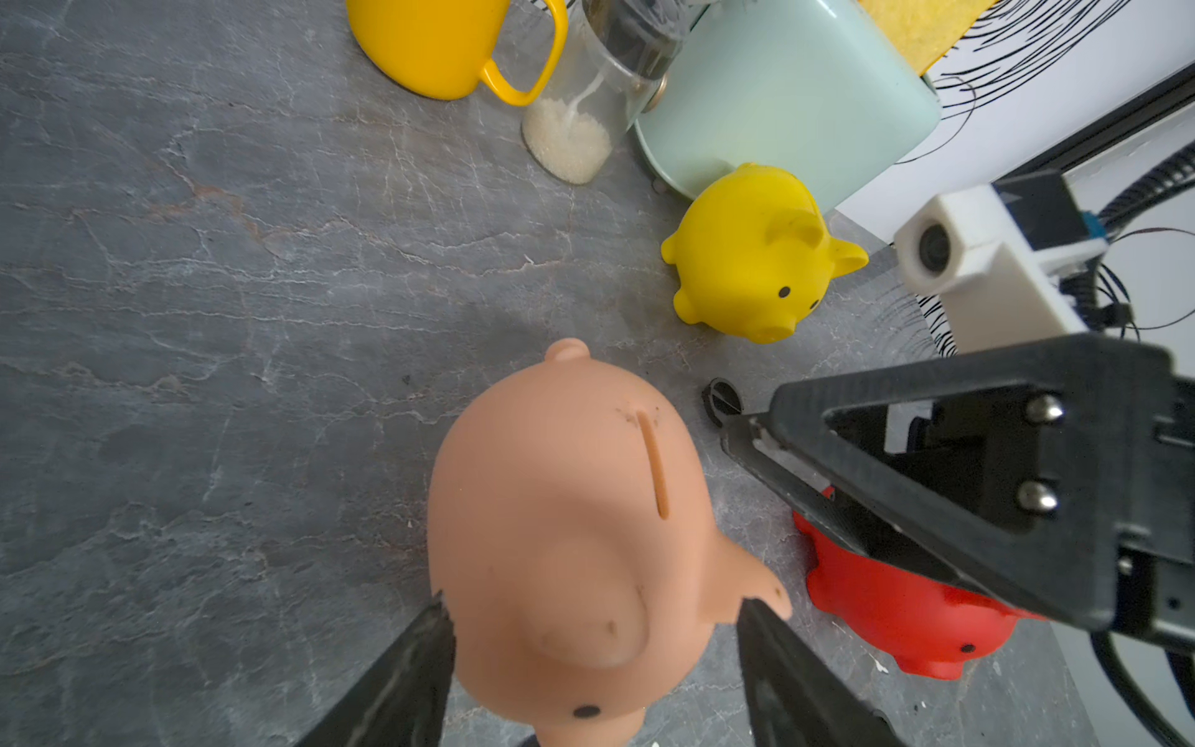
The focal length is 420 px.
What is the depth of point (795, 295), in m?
0.273
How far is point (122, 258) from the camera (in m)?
0.157
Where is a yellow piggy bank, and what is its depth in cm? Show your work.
Location: (753, 250)
Edge pixels: (694, 201), (803, 318)
Apparent span = √((803 - 694)² + (318 - 201)²) = 160 px
Real span ≈ 10.9 cm
Depth = focal length · real span / apparent span = 420 · 10.9 / 160 = 28.6 cm
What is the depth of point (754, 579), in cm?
12.4
